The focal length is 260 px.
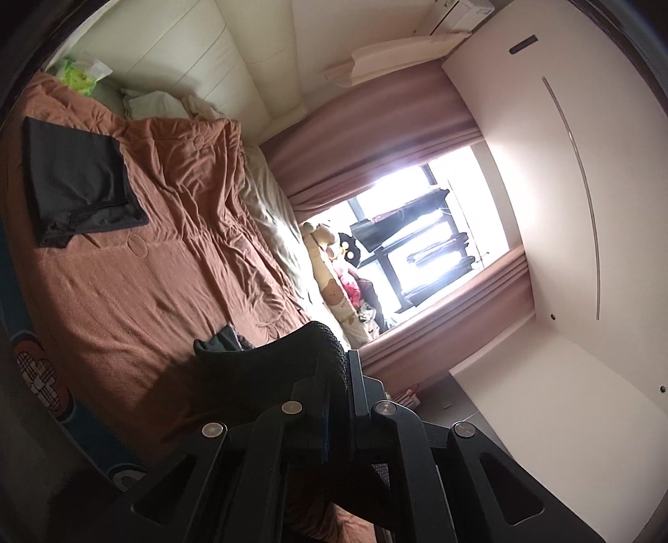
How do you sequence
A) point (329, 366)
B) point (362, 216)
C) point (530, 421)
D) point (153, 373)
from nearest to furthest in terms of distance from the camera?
point (329, 366)
point (153, 373)
point (530, 421)
point (362, 216)

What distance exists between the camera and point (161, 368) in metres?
0.314

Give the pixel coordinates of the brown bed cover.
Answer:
(166, 258)

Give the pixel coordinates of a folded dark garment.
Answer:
(79, 183)

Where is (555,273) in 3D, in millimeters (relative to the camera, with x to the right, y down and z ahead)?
(1879, -144, 1603)

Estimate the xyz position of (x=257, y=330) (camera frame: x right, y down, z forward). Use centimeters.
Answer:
(-24.3, 12.2, 76.5)

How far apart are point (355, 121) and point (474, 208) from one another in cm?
154.8

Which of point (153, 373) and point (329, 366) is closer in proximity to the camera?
point (329, 366)

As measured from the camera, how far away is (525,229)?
1.806 meters

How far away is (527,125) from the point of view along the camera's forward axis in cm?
109.1

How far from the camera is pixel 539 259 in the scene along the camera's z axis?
5.827 ft

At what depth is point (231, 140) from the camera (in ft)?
2.611

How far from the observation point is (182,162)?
58.1cm

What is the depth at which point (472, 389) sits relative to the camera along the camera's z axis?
2026mm

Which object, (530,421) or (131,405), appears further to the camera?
(530,421)

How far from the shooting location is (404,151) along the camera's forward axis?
5.616 ft

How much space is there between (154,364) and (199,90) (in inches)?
38.34

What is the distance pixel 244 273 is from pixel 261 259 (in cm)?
22.0

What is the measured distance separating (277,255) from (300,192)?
2.476ft

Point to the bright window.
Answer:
(405, 186)

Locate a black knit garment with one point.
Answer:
[267,372]
